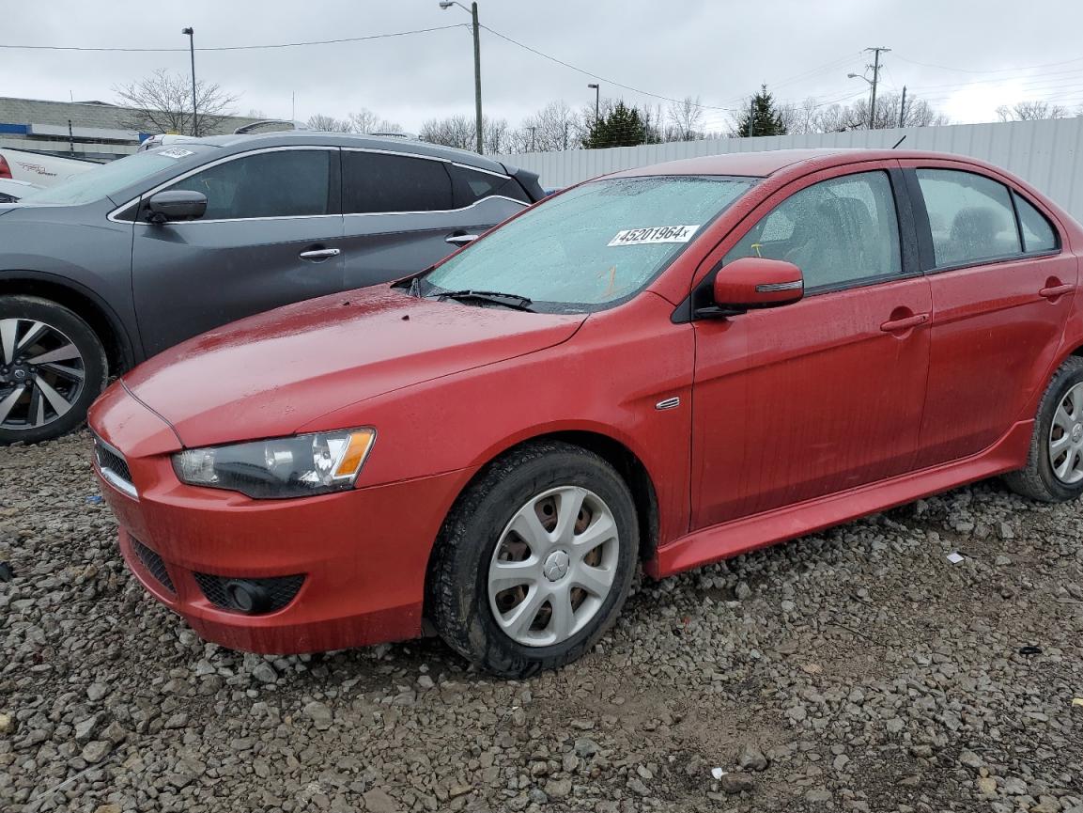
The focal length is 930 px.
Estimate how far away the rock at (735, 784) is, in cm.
243.0
